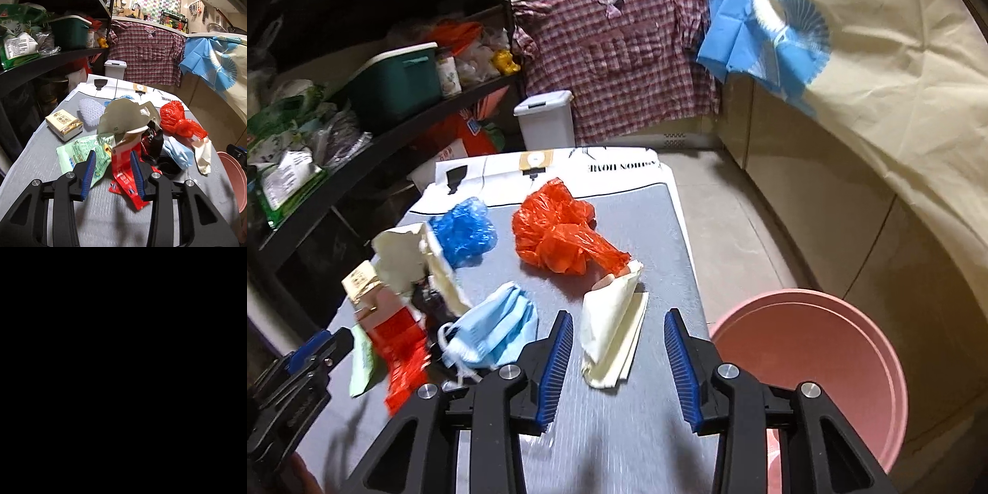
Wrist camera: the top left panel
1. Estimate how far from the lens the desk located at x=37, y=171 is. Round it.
I'd estimate 14 centimeters.
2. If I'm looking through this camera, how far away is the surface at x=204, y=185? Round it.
17 centimeters.
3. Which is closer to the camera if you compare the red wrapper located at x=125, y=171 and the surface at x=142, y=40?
The red wrapper located at x=125, y=171, it seems.
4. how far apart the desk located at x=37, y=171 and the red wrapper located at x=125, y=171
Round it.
Around 15 centimeters, point to point.
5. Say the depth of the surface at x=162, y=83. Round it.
115 centimeters.
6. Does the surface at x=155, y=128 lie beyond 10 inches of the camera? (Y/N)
N.
